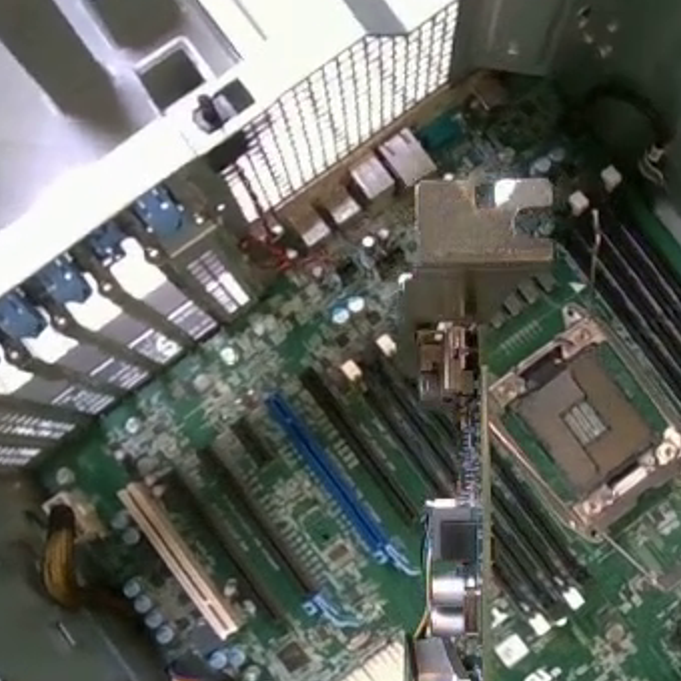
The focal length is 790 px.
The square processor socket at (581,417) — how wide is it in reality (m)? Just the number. 0.047
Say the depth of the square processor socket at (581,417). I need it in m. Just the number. 0.386
